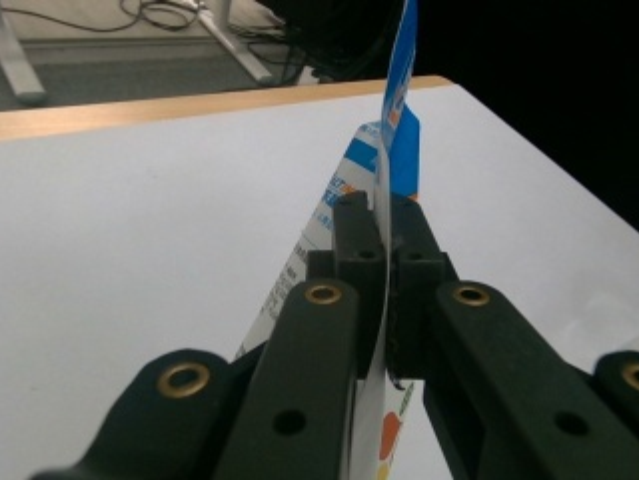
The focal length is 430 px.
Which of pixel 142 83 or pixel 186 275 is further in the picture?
pixel 142 83

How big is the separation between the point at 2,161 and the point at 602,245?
481 mm

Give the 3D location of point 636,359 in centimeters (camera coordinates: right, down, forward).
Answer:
(4.7, 1.8, 6.2)

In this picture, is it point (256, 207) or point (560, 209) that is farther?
point (560, 209)

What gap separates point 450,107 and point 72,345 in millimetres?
444

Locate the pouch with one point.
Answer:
(396,129)

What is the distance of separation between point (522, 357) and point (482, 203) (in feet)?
1.133

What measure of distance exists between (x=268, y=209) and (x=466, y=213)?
0.576 feet

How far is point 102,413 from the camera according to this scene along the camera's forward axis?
184 mm

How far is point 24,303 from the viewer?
0.203 metres

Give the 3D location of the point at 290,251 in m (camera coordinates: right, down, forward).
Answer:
(-0.018, 0.007, 0.275)

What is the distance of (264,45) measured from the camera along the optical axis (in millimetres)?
1838

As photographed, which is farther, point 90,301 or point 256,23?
point 256,23

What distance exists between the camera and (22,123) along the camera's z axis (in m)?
0.285

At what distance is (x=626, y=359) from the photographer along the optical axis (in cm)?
6.2

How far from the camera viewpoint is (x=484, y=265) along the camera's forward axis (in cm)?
32.7

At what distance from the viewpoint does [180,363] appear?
0.065 metres

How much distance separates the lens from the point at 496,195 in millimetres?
400
